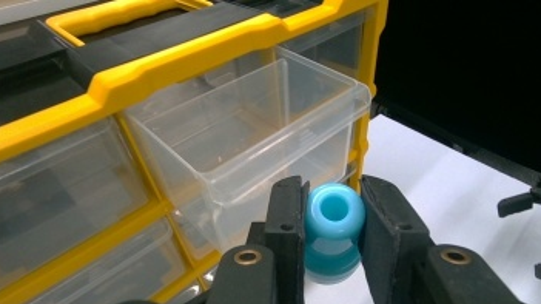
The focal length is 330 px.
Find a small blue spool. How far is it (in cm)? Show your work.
Location: (335, 213)
Edges: (335, 184), (335, 283)
Size in the image = 283 - 184 = 99 px
Real size ≈ 2.9 cm
Depth = focal length * real size / size in the image = 330 * 2.9 / 99 = 9.7 cm
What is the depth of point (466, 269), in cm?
6.6
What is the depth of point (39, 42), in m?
0.226
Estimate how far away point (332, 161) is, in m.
0.241
